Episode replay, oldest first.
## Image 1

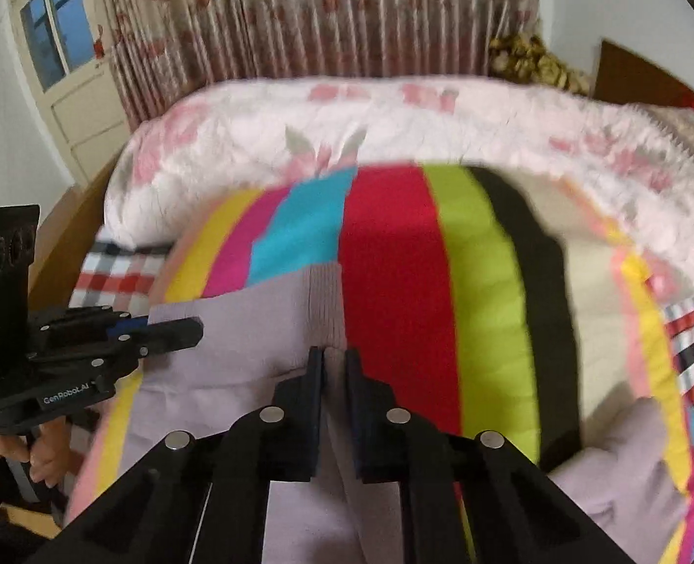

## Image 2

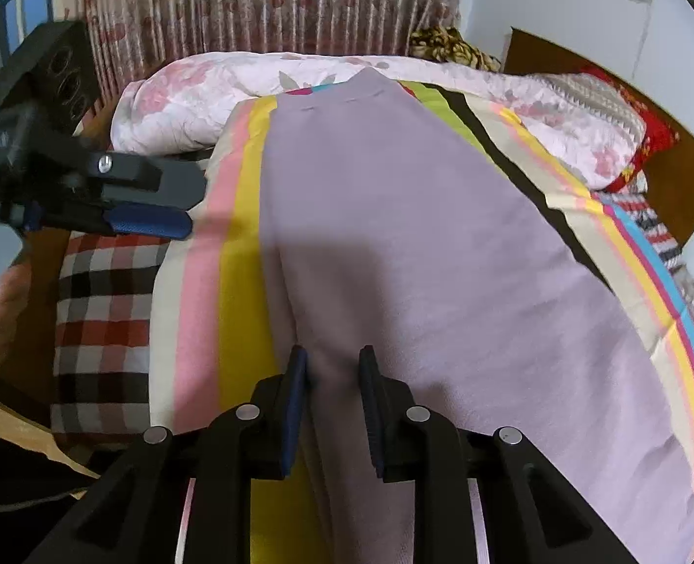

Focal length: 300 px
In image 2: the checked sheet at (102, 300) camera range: 12.9 in
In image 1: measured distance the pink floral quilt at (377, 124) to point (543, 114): 23.6 in
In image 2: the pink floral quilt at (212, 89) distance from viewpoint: 20.6 in
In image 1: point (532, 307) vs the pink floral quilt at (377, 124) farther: The pink floral quilt at (377, 124)
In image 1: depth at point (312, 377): 4.0 in
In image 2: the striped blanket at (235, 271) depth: 6.2 in
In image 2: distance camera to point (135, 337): 12.7 in
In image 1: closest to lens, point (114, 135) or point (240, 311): Point (240, 311)
